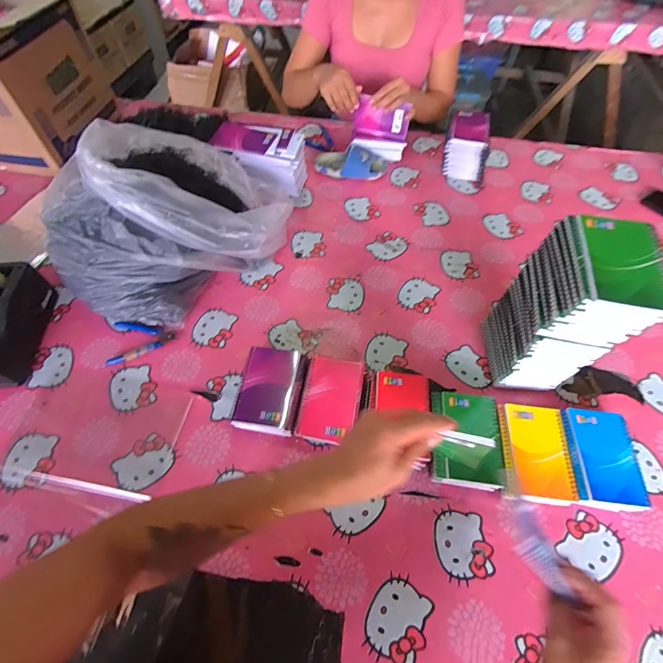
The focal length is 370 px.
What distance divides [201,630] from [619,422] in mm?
652

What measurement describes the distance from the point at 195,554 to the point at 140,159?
612 millimetres

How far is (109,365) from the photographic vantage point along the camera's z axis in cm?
64.1

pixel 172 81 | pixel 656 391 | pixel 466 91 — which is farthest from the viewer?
pixel 172 81

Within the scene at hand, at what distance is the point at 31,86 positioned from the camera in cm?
81.9

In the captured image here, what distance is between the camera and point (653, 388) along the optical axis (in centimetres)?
64.2

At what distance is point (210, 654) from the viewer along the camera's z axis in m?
0.459

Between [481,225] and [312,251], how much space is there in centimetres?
39.4

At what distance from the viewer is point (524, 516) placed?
1.739ft

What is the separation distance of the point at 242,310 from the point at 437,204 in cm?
53.7

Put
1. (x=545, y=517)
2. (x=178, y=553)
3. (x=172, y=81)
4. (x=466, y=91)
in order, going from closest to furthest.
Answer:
(x=178, y=553) → (x=545, y=517) → (x=466, y=91) → (x=172, y=81)

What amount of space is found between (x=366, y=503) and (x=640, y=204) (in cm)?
95.6

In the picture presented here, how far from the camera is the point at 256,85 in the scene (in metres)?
2.311

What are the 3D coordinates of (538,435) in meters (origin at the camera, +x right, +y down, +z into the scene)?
(0.308, 0.155, 0.560)

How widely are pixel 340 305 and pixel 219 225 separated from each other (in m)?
0.262

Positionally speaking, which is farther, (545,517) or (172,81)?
(172,81)

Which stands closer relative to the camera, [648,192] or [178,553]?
[178,553]

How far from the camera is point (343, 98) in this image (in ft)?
2.875

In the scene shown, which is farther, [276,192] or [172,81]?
[172,81]

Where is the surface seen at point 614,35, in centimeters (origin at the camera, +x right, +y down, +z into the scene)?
(123.0, -128.9, 160.8)

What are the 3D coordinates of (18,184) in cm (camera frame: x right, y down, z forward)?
(-79.4, -37.3, 93.1)

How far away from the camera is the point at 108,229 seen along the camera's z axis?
0.602 m

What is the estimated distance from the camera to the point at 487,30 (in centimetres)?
165.0
